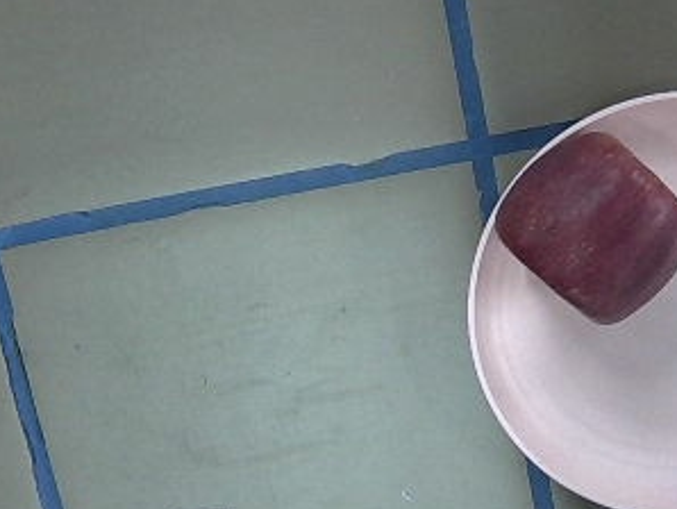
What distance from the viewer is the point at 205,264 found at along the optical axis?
516mm

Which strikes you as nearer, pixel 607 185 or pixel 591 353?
pixel 607 185

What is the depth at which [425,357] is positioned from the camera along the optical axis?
0.510 m

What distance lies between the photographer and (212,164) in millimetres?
508

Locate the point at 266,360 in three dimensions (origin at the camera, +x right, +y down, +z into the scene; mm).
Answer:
(-34, 51, 520)

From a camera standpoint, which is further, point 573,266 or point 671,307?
point 671,307

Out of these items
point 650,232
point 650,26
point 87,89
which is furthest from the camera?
point 87,89

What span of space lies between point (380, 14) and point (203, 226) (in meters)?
0.129

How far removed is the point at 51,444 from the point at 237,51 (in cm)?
21.3

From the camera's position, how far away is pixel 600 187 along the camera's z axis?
1.361 feet

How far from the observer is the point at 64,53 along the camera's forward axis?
0.508m

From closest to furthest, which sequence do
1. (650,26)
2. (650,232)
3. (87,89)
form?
(650,232) < (650,26) < (87,89)

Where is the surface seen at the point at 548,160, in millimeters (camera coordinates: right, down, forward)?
(88, -40, 441)

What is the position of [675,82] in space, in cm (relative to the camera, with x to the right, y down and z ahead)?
(15.4, -7.9, 47.6)

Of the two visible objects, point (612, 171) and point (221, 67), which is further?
point (221, 67)

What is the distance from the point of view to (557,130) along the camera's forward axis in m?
0.486

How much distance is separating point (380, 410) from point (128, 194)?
15.7 cm

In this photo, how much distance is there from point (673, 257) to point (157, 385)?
255 millimetres

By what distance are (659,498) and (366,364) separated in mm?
154

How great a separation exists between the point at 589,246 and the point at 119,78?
9.15 inches

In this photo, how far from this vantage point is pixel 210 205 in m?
0.511

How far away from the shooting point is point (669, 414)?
495mm

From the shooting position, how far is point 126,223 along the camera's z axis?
0.517 meters
